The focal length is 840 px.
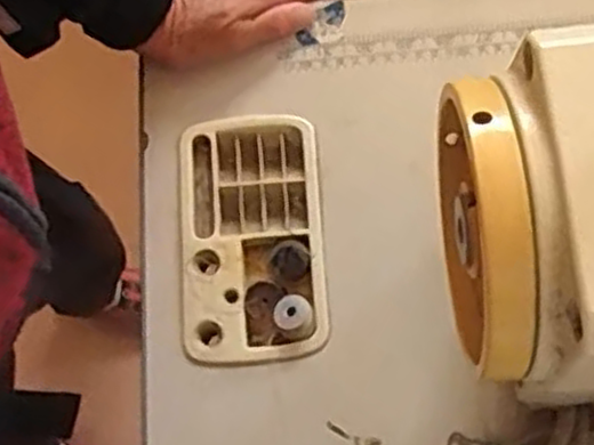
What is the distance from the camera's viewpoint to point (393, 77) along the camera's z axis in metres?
0.529

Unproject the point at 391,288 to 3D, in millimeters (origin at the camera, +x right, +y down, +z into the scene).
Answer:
(56, 39, 498)

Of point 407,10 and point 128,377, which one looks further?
point 128,377

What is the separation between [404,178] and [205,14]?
158 millimetres

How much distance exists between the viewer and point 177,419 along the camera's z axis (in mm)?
477

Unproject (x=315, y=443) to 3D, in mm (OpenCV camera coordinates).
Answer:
(11, 122, 468)

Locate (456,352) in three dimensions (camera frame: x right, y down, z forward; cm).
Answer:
(9.1, 7.4, 48.0)

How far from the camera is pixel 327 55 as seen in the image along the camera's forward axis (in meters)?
0.528

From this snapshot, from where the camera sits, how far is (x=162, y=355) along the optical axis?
0.486 metres

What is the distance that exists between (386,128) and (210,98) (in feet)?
0.367

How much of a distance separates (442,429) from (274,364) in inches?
3.94

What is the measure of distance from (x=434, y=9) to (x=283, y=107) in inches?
4.59

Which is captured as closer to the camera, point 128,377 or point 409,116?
point 409,116

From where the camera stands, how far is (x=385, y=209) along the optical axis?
0.513 meters

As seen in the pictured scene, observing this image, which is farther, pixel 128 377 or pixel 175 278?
pixel 128 377

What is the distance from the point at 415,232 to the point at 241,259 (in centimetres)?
10.6

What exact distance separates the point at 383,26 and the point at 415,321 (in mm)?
189

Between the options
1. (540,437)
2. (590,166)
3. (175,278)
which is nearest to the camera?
(590,166)

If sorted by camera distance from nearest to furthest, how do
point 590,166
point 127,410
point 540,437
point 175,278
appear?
point 590,166 → point 540,437 → point 175,278 → point 127,410

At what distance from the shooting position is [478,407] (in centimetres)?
46.6

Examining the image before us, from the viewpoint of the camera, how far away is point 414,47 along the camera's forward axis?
527 millimetres

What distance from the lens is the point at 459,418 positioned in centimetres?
46.5

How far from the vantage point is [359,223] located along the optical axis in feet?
1.677
